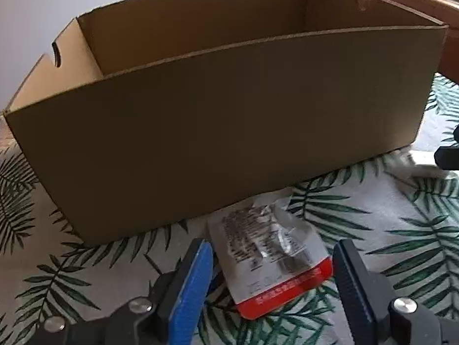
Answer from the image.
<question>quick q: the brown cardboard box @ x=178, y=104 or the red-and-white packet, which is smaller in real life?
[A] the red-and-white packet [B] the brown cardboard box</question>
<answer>[A] the red-and-white packet</answer>
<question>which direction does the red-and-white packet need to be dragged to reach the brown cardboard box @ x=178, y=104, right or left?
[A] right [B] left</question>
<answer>[B] left</answer>
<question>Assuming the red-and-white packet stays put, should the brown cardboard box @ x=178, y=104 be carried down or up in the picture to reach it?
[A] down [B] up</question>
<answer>[A] down</answer>
